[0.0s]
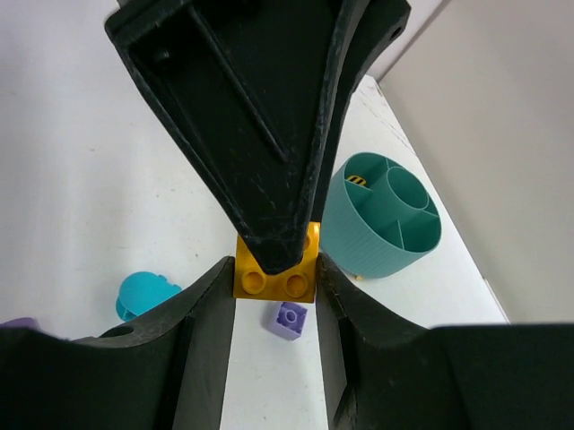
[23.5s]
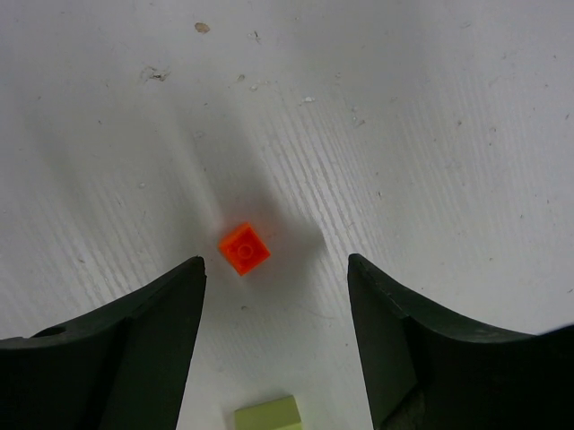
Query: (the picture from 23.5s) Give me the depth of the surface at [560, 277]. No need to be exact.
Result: 20 cm
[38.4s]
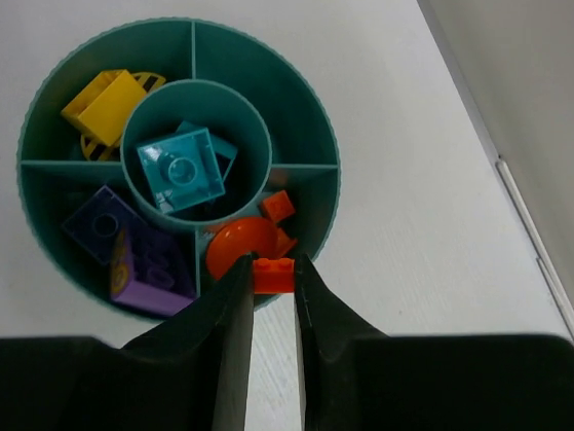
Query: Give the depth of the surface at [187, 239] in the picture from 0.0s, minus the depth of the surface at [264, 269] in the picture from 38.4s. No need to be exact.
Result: 23 cm
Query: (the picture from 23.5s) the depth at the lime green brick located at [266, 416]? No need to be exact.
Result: 17 cm
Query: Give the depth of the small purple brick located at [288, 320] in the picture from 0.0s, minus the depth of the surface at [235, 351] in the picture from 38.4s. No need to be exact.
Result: 28 cm
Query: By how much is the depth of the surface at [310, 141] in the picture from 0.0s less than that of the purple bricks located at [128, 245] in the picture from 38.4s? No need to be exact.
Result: 9 cm
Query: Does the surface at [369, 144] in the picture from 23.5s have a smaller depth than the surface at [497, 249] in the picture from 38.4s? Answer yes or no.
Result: yes
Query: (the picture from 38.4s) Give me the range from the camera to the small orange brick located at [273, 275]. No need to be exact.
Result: 14 cm
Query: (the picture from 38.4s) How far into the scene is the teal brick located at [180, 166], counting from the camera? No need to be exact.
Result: 18 cm
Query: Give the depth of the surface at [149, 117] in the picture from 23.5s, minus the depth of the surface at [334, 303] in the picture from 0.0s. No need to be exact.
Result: 5 cm
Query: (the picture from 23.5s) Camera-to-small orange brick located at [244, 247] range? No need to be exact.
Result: 15 cm
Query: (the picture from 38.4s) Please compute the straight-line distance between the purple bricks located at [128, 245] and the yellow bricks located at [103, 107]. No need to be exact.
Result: 6 cm
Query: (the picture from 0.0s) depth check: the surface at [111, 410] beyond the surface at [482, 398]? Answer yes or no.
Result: yes
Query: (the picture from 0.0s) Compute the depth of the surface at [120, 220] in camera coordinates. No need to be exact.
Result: 35 cm
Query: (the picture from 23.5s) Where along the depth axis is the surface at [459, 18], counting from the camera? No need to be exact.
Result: 16 cm
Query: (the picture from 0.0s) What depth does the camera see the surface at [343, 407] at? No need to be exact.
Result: 7 cm
